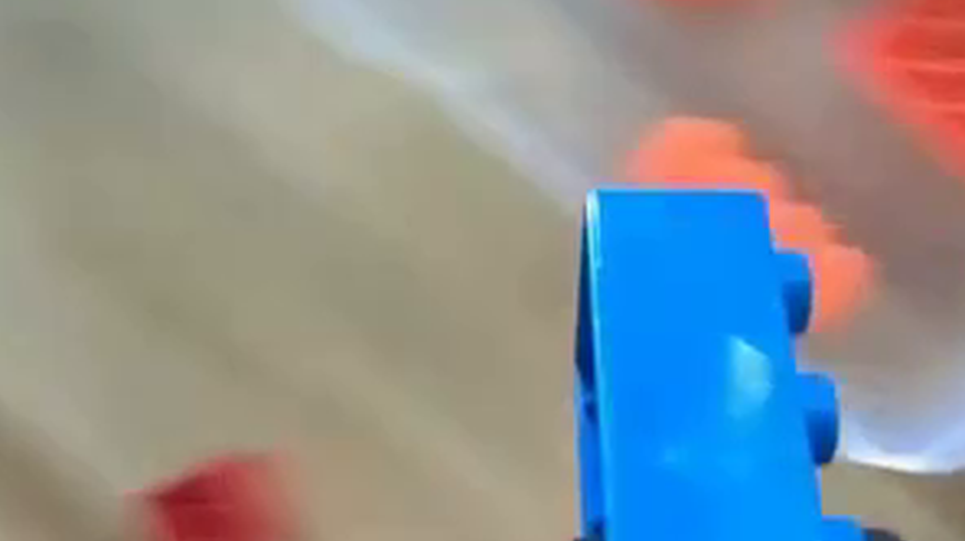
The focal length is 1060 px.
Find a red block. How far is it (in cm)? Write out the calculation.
Position in the image: (216, 510)
Edges: (150, 540), (283, 496)
Size in pixels = √((283 - 150)² + (540 - 496)²) = 140 px
Real size ≈ 4.2 cm
Depth = focal length · real size / size in pixels = 1060 · 4.2 / 140 = 31.8 cm
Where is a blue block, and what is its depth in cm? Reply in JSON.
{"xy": [702, 415], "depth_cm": 9.7}
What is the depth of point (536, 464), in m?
0.332
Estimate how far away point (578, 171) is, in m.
0.323
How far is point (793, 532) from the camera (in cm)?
9.1
